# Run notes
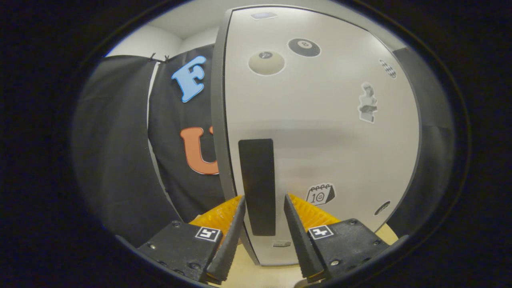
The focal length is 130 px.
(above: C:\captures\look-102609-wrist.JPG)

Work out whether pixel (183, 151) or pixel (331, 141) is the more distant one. pixel (183, 151)
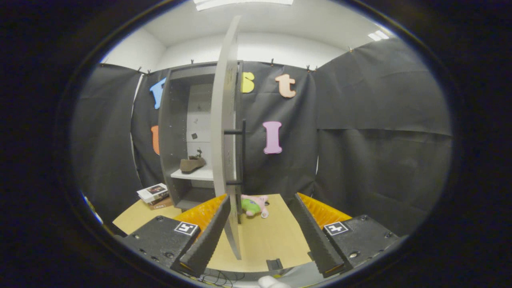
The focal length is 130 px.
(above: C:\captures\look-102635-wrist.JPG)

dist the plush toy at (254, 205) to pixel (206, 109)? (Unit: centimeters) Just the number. 74.9
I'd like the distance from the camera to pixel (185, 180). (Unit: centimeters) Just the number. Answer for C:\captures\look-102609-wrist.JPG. 72.2
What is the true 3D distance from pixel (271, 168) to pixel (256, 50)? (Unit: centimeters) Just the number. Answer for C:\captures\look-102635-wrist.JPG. 143.8
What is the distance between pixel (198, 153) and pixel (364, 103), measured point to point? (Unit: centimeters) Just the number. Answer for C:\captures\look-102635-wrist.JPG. 112.1
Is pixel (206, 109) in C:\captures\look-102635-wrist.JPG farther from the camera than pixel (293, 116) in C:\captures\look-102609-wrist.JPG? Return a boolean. true
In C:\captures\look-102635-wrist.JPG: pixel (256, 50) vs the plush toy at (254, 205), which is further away pixel (256, 50)
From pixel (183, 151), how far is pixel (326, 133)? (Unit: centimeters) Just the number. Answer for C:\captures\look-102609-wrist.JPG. 80.0
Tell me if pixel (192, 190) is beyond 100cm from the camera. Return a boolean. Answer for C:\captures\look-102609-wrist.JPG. false
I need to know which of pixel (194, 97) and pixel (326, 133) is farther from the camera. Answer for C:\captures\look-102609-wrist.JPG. pixel (194, 97)
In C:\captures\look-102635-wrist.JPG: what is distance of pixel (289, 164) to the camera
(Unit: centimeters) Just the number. 109.3
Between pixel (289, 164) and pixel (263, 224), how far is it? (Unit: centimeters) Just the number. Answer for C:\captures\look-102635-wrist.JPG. 63.2
